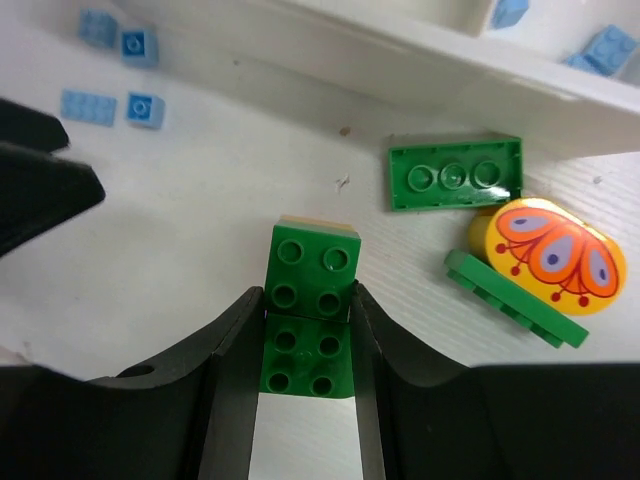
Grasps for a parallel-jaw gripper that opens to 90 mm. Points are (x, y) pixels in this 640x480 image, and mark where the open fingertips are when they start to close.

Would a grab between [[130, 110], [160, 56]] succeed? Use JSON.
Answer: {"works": false, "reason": "finger_hits_object"}

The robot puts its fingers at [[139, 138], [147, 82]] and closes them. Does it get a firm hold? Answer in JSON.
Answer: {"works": true}

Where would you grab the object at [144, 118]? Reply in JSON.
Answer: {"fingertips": [[116, 106], [180, 117]]}

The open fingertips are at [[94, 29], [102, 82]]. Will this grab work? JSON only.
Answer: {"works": false, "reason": "misses"}

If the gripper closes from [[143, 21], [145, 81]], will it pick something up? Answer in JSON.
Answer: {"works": true}

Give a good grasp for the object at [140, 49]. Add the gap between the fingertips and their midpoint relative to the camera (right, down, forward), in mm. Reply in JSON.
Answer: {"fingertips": [[128, 81], [158, 20]], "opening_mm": 36, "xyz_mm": [-98, -105, 214]}

